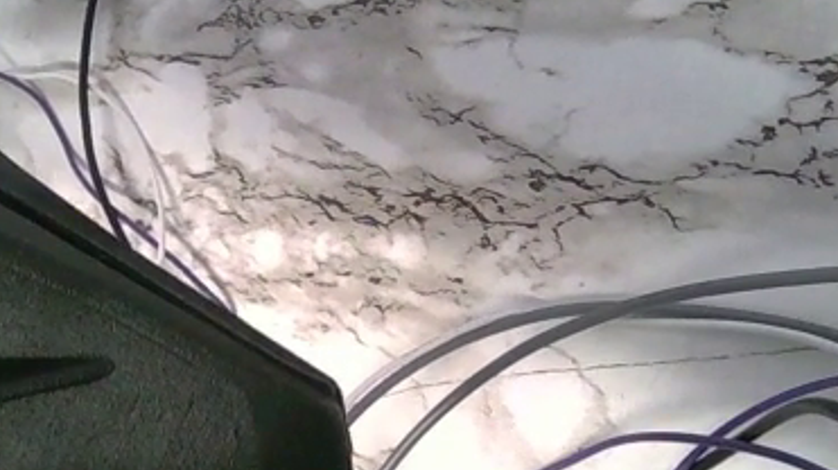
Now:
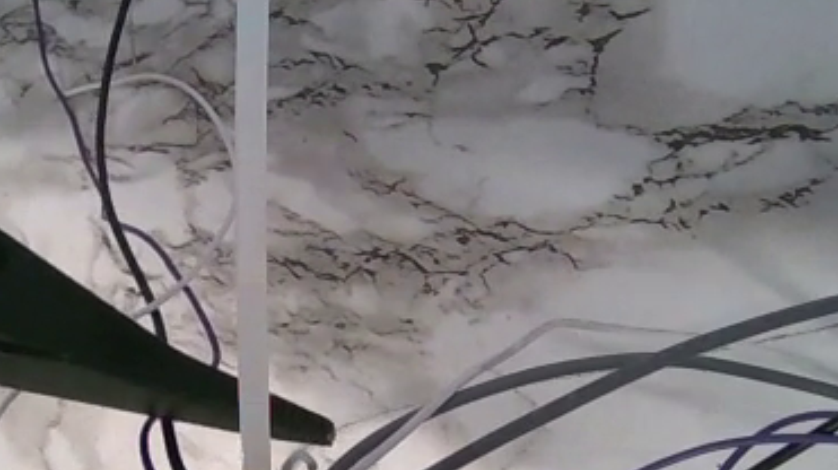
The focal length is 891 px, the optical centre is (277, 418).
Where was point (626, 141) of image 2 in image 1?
[762, 70]
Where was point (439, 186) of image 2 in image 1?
[515, 118]
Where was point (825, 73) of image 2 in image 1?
out of view
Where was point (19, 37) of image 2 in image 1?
out of view
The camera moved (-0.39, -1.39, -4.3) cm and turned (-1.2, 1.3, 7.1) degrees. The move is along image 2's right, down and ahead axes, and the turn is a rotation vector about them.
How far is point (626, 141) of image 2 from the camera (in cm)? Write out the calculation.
Same point in image 1: (762, 70)
Lens distortion: small
With the camera's turn undone = (762, 70) rotated by (1.2, -1.3, -7.1) degrees = (693, -4)
Parallax in y = -4 − 141 = -145 px
Pixels from centre = -4 − 418 = -422 px
Depth = (focal length × move down − pixels from centre × move ahead) / parallax = (891 × (-1.39) − (-422) × (-4.3)) / (-145) = (-1238.49 − 1814.6) / (-145) = -3053.09 / (-145) = 21.1 cm
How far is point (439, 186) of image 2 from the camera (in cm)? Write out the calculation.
Same point in image 1: (515, 118)
Lens distortion: small
With the camera's turn undone = (515, 118) rotated by (1.2, -1.3, -7.1) degrees = (455, 73)
Parallax in y = 73 − 186 = -113 px
Pixels from centre = 73 − 418 = -345 px
Depth = (focal length × move down − pixels from centre × move ahead) / parallax = (891 × (-1.39) − (-345) × (-4.3)) / (-113) = (-1238.49 − 1483.5) / (-113) = -2721.99 / (-113) = 24.1 cm
